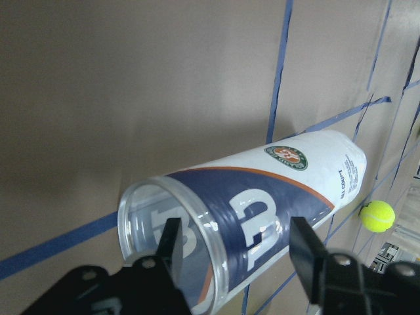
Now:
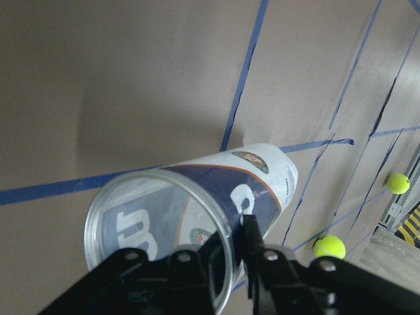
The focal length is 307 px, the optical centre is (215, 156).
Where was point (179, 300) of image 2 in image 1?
on the gripper
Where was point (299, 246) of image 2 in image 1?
[346, 218]
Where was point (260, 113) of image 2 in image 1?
[303, 89]
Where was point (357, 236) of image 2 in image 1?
[396, 194]
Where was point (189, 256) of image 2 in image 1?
on the gripper
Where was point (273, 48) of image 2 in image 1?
[309, 11]
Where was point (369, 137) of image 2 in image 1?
[403, 90]
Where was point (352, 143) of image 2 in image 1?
[388, 100]
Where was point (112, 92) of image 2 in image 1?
[153, 100]
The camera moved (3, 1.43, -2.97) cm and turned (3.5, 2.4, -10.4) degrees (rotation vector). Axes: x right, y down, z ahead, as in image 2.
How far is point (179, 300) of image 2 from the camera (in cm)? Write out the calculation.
In image 1: it moves with the camera, so can't triangulate
Depth by eye ~ 8.3 cm
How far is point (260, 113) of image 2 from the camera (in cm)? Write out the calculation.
In image 1: (303, 89)
Lens distortion: small
With the camera's turn undone = (303, 89) rotated by (-3.5, -2.4, 10.4) degrees = (297, 124)
Shift in x = 297 - 260 = 37 px
Pixels from centre = 297 - 215 = 82 px
Depth = (focal length * move right - pixels from centre * move ahead) / shift = (307 * 3 - 82 * (-2.97)) / 37 = (921 - (-243.54)) / 37 = 1164.54 / 37 = 31.5 cm
